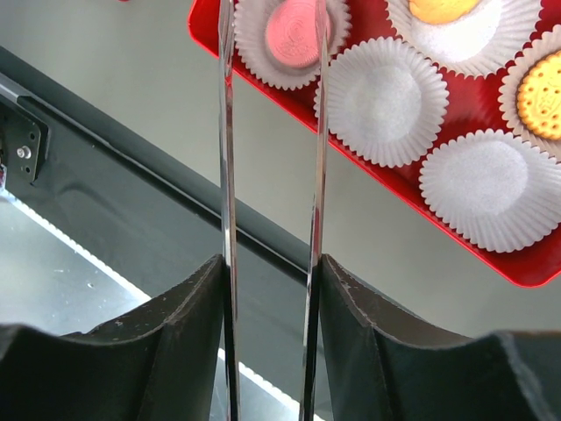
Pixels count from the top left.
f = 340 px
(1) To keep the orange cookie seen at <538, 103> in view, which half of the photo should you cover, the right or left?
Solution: left
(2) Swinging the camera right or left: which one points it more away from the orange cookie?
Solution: left
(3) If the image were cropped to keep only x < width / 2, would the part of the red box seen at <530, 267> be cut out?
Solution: yes
